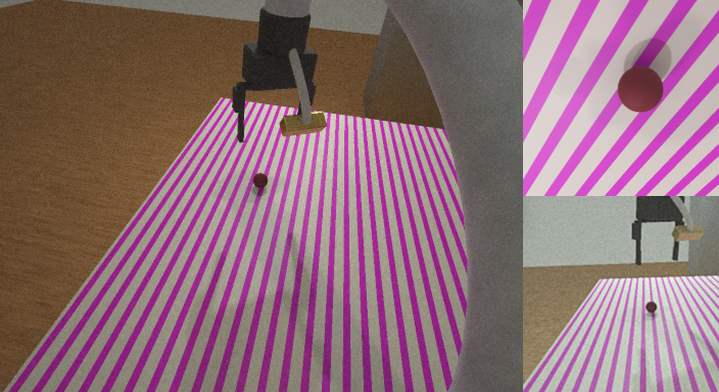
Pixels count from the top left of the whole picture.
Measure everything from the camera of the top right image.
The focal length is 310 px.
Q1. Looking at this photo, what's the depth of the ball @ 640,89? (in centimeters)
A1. 21.8 cm

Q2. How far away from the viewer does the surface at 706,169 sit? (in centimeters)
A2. 30.5 cm

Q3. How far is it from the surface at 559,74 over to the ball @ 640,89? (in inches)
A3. 2.7 in

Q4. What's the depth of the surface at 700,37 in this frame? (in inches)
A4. 9.0 in

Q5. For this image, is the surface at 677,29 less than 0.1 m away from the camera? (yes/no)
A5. no

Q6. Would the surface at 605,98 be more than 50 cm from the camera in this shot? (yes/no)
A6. no

